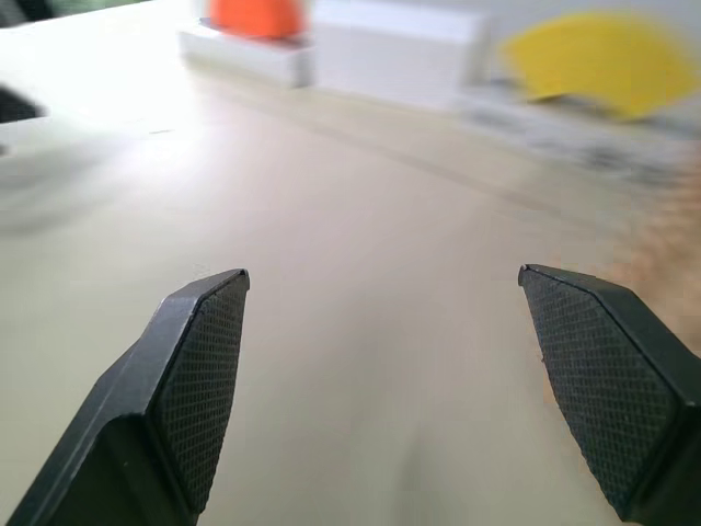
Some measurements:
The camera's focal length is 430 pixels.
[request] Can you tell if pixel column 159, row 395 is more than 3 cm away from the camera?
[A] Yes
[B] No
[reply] A
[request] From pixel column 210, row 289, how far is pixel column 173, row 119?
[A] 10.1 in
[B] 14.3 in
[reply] B
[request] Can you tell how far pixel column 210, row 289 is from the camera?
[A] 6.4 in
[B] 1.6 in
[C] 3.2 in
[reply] C
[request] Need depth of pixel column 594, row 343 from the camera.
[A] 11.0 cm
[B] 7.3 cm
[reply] B
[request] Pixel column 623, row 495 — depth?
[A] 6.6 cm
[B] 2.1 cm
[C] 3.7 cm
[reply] A
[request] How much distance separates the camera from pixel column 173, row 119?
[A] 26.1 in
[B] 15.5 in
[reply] B
